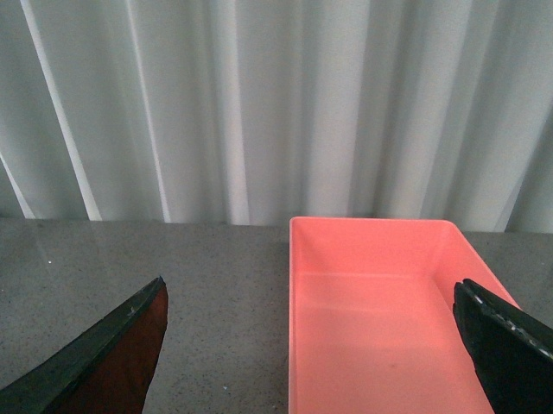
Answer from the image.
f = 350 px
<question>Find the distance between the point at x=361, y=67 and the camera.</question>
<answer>The point at x=361, y=67 appears at a camera distance of 0.538m.</answer>
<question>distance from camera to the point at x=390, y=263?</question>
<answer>The distance between the lens and the point at x=390, y=263 is 0.553m.</answer>
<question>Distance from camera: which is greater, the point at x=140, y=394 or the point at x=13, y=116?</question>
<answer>Ranking the point at x=140, y=394 and the point at x=13, y=116 by depth, the farther comes out as the point at x=13, y=116.</answer>
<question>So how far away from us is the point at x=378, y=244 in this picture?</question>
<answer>The point at x=378, y=244 sits 0.539m from the camera.</answer>
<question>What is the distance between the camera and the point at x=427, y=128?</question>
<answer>The range from the camera to the point at x=427, y=128 is 0.583m.</answer>
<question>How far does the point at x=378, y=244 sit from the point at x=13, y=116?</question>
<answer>A string stretched from the point at x=13, y=116 to the point at x=378, y=244 would measure 0.680m.</answer>
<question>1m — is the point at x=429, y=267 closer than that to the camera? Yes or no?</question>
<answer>Yes</answer>
